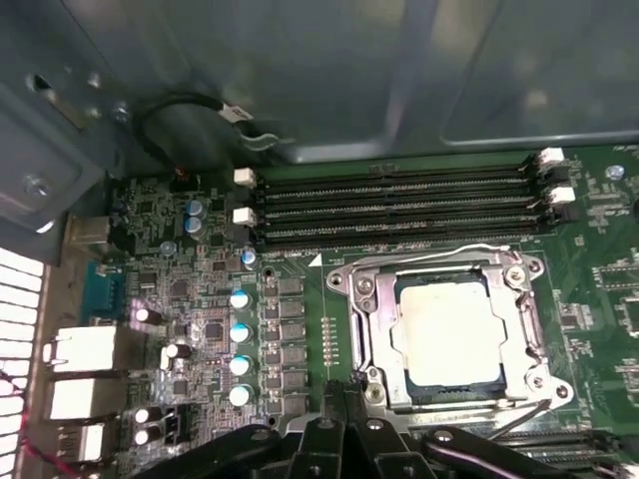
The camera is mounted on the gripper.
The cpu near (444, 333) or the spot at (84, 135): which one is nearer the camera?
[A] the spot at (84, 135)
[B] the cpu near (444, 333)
[A]
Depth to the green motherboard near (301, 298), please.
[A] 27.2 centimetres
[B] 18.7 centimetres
[B]
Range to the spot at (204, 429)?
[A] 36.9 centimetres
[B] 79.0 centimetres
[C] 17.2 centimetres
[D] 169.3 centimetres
[C]
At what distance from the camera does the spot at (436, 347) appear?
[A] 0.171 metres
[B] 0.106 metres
[A]
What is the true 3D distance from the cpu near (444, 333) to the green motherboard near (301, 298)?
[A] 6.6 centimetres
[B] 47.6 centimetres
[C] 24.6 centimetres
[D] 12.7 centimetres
[A]
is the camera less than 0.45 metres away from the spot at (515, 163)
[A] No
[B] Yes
[B]
